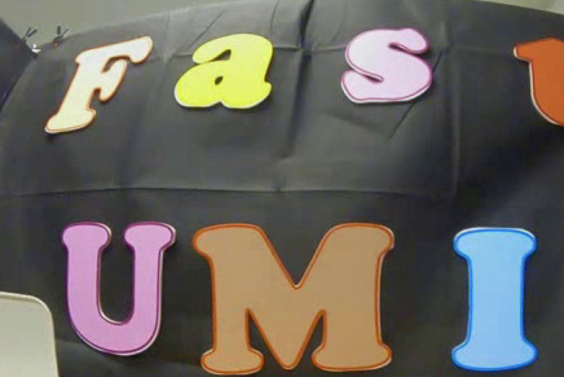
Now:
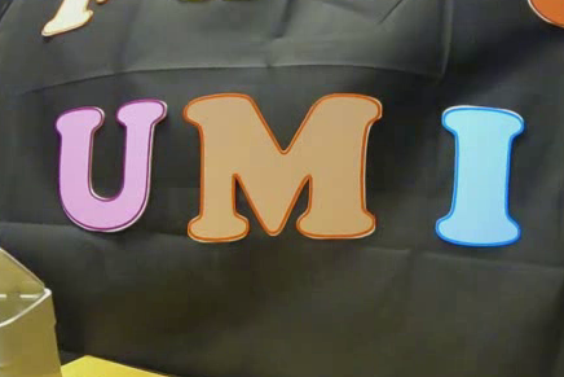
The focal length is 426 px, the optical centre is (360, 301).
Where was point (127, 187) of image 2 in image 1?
[137, 312]
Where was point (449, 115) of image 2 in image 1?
[461, 239]
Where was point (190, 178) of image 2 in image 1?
[202, 309]
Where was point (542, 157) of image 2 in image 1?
[556, 273]
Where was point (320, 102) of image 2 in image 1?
[331, 233]
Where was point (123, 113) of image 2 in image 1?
[130, 234]
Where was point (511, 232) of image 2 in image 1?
[528, 354]
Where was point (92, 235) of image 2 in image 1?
[103, 356]
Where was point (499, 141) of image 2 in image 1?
[513, 263]
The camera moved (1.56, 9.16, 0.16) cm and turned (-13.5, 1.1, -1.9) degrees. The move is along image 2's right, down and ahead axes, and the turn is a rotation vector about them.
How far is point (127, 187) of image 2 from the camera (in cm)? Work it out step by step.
In image 1: (137, 312)
Lens distortion: too large to triangulate
Depth by eye ≈ 74.2 cm
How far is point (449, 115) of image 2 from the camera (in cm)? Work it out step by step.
In image 1: (461, 239)
Lens distortion: too large to triangulate
Depth by eye ≈ 71.6 cm
